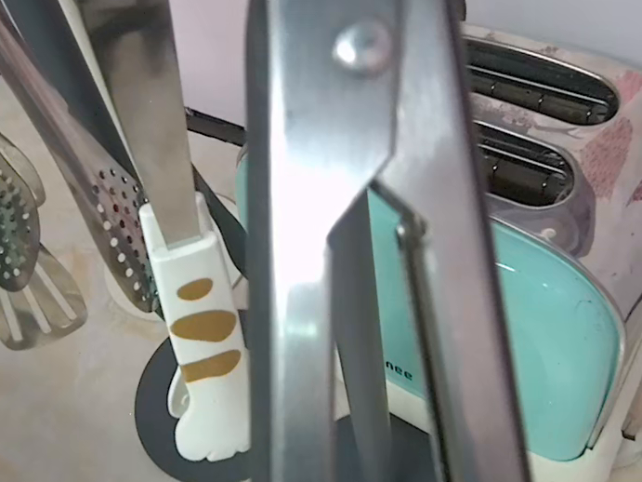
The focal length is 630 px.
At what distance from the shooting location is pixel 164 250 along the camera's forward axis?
0.615 feet

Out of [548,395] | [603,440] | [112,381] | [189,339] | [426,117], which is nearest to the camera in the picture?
[426,117]

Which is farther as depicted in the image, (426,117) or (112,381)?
(112,381)

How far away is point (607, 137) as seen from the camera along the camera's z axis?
1.077 feet

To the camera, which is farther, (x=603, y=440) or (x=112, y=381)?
(x=112, y=381)

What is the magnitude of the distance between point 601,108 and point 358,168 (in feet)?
1.03

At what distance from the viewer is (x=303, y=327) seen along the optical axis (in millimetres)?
73

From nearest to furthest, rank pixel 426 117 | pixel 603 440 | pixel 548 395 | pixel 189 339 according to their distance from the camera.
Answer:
pixel 426 117 < pixel 189 339 < pixel 548 395 < pixel 603 440

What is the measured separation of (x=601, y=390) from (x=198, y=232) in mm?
238

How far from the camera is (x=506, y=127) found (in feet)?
1.11

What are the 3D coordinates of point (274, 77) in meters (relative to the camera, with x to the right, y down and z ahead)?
(-0.006, -0.018, 0.074)

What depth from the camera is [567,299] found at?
11.46 inches

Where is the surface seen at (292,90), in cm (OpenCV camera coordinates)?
(-0.4, -1.6, 7.4)

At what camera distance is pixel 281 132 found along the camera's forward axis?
2.92 inches

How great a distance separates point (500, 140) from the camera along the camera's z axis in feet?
1.12

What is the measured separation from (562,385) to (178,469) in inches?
10.73

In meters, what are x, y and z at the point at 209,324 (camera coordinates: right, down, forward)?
(-0.037, 0.026, 0.204)

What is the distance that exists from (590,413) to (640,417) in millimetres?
124

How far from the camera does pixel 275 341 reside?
2.88 inches

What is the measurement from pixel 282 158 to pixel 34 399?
49.9 centimetres

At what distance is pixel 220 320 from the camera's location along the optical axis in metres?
0.20

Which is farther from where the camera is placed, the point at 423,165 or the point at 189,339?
the point at 189,339

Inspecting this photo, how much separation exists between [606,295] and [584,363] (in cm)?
3.6
